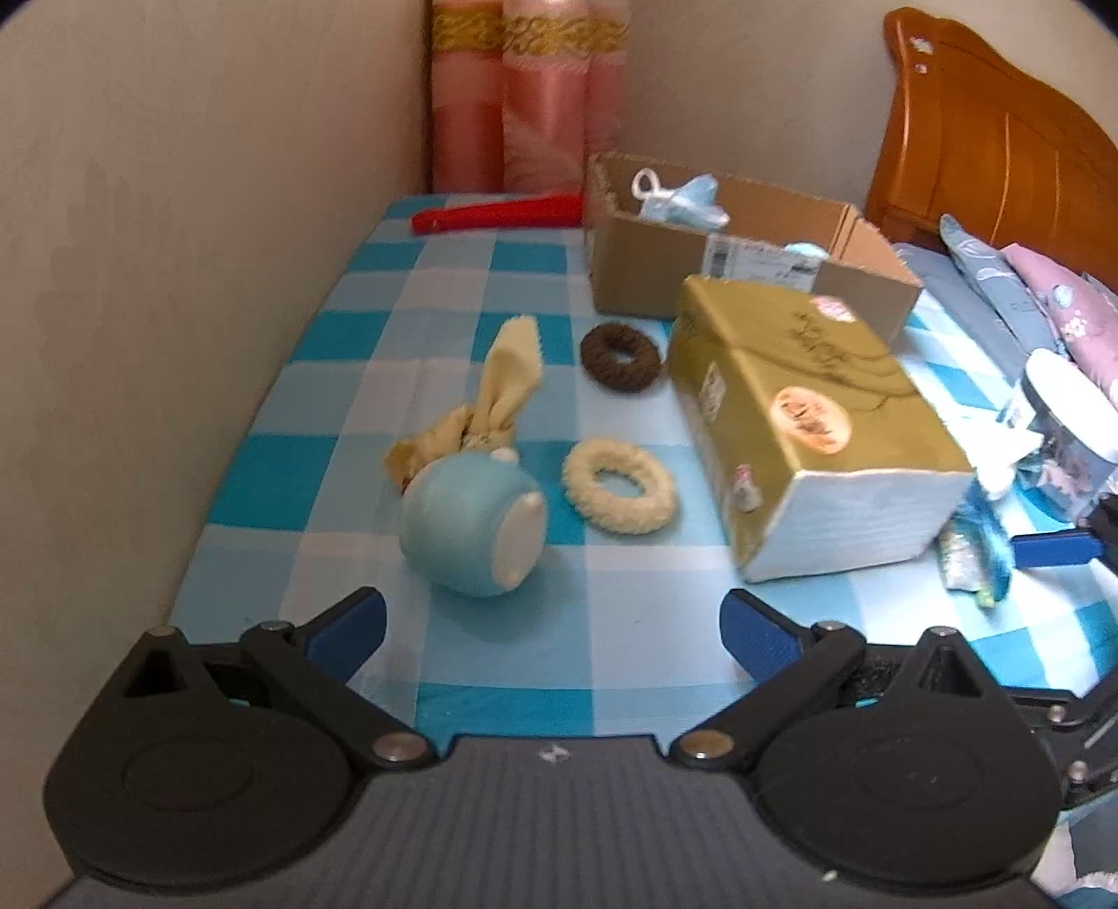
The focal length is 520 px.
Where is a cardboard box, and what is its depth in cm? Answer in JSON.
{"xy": [832, 468], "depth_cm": 14.6}
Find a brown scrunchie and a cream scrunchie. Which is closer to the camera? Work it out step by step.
Brown scrunchie: at (599, 345), depth ≈ 26.4 cm
Cream scrunchie: at (646, 512), depth ≈ 19.4 cm
Compare the depths: 19.4 < 26.4
Closer: cream scrunchie
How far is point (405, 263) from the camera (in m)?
0.351
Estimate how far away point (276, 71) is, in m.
0.184
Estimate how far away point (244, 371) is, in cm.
22.2
